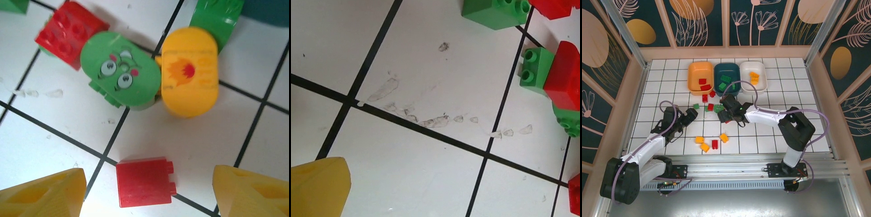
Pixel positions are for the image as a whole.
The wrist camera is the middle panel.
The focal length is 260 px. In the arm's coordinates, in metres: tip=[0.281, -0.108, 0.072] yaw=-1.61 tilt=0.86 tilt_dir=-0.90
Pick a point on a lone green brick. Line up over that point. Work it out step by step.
Lone green brick: pixel (494, 0)
Spot straight below the gripper: (399, 143)
Gap right in the picture ≈ 0.042 m
Gap up in the picture ≈ 0.081 m
Picture right, in the arm's axes = (cos(yaw), sin(yaw)) = (cos(-1.61), sin(-1.61)) = (-0.039, -0.999)
Picture up, in the arm's axes = (-sin(yaw), cos(yaw)) = (0.999, -0.039)
Move = gap right × picture right + gap up × picture up = 0.042 × (-0.039, -0.999) + 0.081 × (0.999, -0.039) = (0.079, -0.045) m
New position = tip + move = (0.281, -0.108) + (0.079, -0.045) = (0.360, -0.153) m
Distance to move = √(0.079² + (-0.045)²) = 0.091 m
Lined up before the move (within 0.02 m)? 0.091 ≥ 0.02, so no
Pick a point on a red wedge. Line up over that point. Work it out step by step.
Red wedge: pixel (567, 74)
Spot straight below the gripper: (399, 143)
Gap right in the picture ≈ 0.115 m
Gap up in the picture ≈ 0.041 m
Picture right, in the arm's axes = (cos(yaw), sin(yaw)) = (cos(-1.61), sin(-1.61)) = (-0.039, -0.999)
Picture up, in the arm's axes = (-sin(yaw), cos(yaw)) = (0.999, -0.039)
Move = gap right × picture right + gap up × picture up = 0.115 × (-0.039, -0.999) + 0.041 × (0.999, -0.039) = (0.036, -0.116) m
New position = tip + move = (0.281, -0.108) + (0.036, -0.116) = (0.317, -0.224) m
Distance to move = √(0.036² + (-0.116)²) = 0.121 m
Lined up before the move (within 0.02 m)? 0.121 ≥ 0.02, so no
